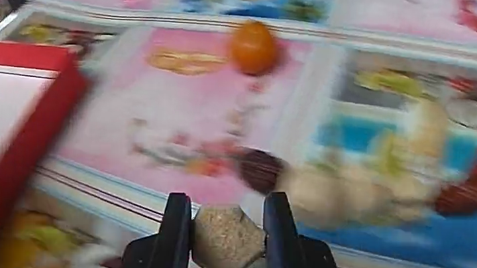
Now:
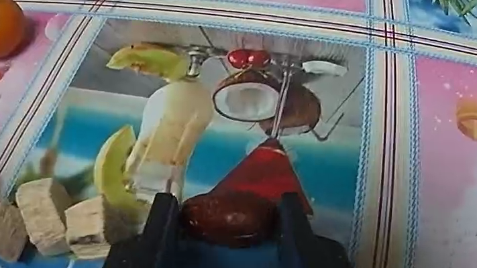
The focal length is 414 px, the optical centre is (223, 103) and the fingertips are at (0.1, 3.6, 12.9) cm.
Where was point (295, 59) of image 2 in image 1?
out of view
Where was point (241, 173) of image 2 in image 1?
out of view
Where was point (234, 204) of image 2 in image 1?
out of view
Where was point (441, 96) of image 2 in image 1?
out of view
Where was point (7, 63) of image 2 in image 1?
[262, 78]
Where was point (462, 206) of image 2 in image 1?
out of view
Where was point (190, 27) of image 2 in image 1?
[415, 59]
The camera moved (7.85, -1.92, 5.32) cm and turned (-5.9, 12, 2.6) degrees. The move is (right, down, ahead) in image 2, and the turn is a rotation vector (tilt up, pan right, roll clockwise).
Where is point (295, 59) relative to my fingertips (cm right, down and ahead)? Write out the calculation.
Match in image 1: out of view, so can't triangulate
Depth by eye: about 17.1 cm
Right of the camera = (x - centre x) * depth / focal length = (295 - 223) * 17.1 / 414 = 3.0 cm
Down from the camera = (y - centre y) * depth / focal length = (59 - 103) * 17.1 / 414 = -1.8 cm
Offset = (right, down, depth) - fingertips = (3.0, -1.8, 17.1) - (0.1, 3.6, 12.9) = (2.9, -5.4, 4.2) cm
Between the fingers? no
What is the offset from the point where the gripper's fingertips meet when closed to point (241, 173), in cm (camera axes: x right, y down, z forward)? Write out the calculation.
Match in image 1: out of view, so can't triangulate
Depth by eye: about 14.0 cm
Right of the camera = (x - centre x) * depth / focal length = (241 - 223) * 14.0 / 414 = 0.6 cm
Down from the camera = (y - centre y) * depth / focal length = (173 - 103) * 14.0 / 414 = 2.4 cm
Offset = (right, down, depth) - fingertips = (0.6, 2.4, 14.0) - (0.1, 3.6, 12.9) = (0.5, -1.2, 1.1) cm
Between the fingers? maybe
